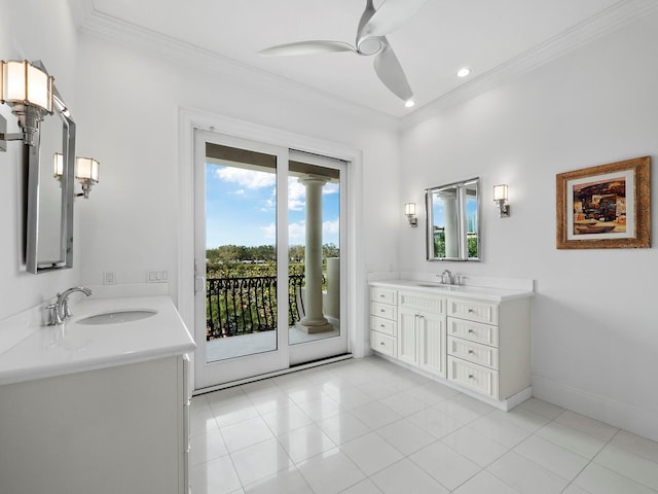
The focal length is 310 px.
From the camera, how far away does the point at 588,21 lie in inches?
93.0

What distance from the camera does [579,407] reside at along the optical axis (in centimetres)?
246

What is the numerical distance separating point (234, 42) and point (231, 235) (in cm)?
168

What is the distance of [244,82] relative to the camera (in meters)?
3.02

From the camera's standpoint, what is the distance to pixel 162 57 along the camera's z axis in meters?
2.64

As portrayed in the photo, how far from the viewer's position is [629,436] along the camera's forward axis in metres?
2.13

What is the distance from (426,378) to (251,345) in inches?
71.0

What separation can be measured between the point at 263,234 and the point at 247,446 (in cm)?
187

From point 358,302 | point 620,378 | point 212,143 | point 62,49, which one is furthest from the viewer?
point 358,302

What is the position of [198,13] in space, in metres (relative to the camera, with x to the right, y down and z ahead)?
(-0.97, -1.73, 2.30)

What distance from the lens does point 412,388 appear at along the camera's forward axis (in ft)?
9.53

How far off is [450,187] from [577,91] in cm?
130

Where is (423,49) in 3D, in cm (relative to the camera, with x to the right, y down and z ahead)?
(82, -172, 270)

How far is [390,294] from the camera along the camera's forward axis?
351 centimetres

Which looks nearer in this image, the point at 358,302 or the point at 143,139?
the point at 143,139

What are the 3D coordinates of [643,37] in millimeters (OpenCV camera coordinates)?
(2235, -1489, 2199)

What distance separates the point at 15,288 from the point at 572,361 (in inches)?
141

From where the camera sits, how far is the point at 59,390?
3.21 ft

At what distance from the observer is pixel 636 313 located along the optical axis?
2.19 m

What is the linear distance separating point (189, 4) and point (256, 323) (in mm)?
2728

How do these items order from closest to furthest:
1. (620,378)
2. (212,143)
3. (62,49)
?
(62,49) < (620,378) < (212,143)

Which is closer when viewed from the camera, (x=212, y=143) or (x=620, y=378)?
(x=620, y=378)
